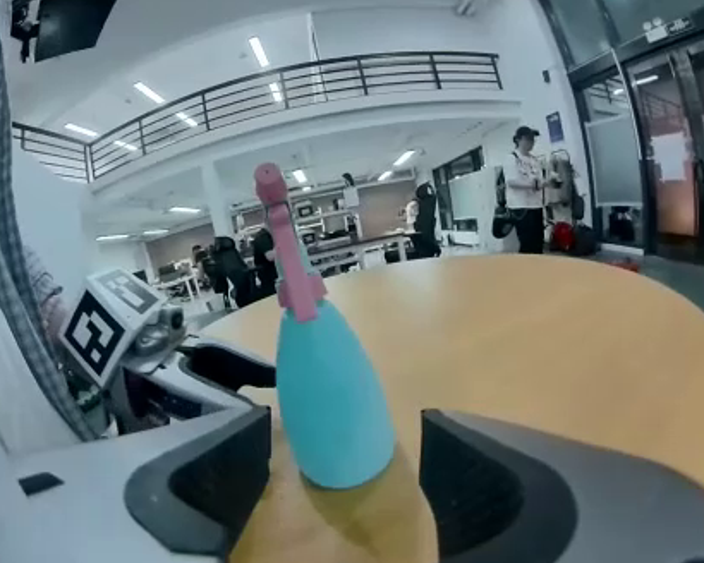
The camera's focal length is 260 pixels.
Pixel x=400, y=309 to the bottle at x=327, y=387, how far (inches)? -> 12.9 inches
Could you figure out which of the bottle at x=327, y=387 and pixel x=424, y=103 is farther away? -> pixel x=424, y=103
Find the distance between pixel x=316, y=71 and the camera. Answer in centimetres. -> 341.3 centimetres
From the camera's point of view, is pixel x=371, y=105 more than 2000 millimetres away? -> yep
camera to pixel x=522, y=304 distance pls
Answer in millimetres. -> 362 millimetres
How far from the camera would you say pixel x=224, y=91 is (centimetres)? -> 339.5 centimetres
